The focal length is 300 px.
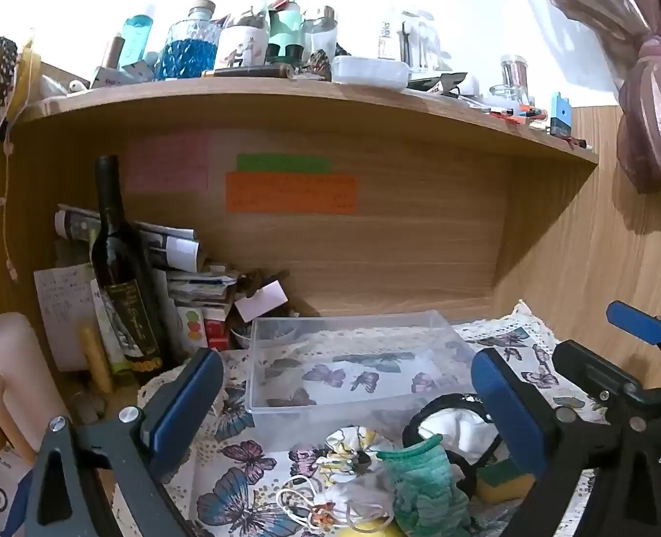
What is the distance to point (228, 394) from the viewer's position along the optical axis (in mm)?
327

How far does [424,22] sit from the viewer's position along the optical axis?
354 mm

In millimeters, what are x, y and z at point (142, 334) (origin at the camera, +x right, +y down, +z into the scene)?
(-209, 73, 278)

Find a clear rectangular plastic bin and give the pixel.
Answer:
(348, 365)

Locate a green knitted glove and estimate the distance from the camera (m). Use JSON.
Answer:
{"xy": [426, 492], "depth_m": 0.157}

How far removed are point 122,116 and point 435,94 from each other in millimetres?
329

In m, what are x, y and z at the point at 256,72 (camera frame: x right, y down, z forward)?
(-0.063, -0.160, 0.203)

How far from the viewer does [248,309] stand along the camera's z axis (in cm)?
41.2

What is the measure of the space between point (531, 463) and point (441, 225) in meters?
0.499

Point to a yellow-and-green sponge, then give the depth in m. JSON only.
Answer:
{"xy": [501, 482], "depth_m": 0.178}

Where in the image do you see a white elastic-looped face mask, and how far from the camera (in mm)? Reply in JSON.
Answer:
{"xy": [348, 502], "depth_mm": 164}

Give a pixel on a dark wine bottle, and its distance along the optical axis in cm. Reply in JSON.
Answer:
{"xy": [121, 273], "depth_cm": 25.7}

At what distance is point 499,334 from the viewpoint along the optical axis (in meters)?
0.469

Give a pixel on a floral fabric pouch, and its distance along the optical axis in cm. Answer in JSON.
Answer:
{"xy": [350, 448], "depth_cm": 22.1}

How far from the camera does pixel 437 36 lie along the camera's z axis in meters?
0.368

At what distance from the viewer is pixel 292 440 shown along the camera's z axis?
25.6cm

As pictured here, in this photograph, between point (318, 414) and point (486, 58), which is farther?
point (486, 58)

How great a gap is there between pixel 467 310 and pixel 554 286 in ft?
0.685

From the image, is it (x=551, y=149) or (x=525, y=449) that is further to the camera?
(x=551, y=149)

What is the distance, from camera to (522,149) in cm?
34.4

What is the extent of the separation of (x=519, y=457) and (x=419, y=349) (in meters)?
0.403

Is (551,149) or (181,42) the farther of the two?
(551,149)

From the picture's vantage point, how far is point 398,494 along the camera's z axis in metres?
0.161
